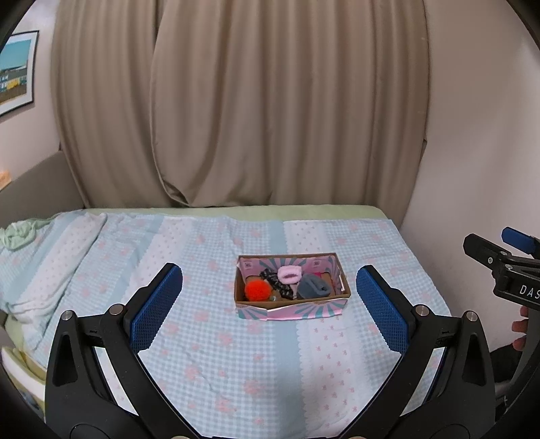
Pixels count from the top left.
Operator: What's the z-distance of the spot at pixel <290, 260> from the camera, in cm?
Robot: 65.3
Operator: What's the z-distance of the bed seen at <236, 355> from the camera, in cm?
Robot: 46.3
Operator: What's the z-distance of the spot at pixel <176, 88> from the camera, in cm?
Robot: 68.9
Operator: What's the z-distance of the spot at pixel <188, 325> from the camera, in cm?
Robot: 52.9
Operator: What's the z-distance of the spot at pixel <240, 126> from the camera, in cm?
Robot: 84.1
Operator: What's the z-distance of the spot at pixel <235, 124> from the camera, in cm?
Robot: 83.8
